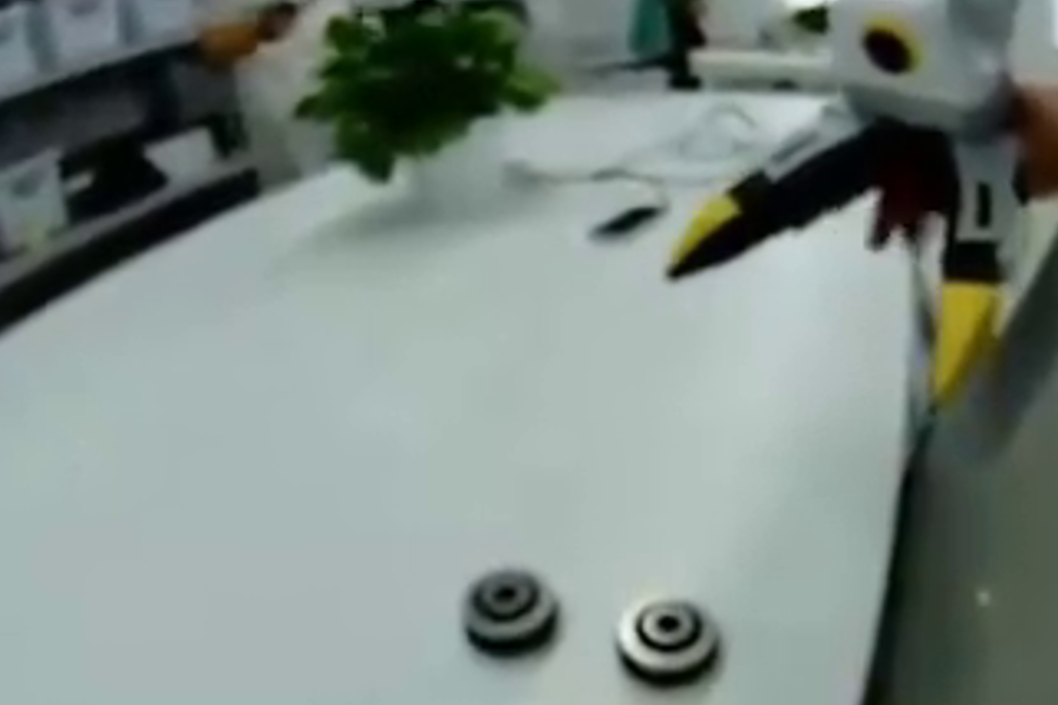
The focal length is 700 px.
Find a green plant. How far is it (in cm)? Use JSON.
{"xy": [420, 74], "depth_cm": 78.9}
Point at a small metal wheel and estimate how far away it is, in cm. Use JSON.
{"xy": [509, 617], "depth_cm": 30.1}
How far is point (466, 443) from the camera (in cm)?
45.4
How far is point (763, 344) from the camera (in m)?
0.503
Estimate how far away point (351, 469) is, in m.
0.451
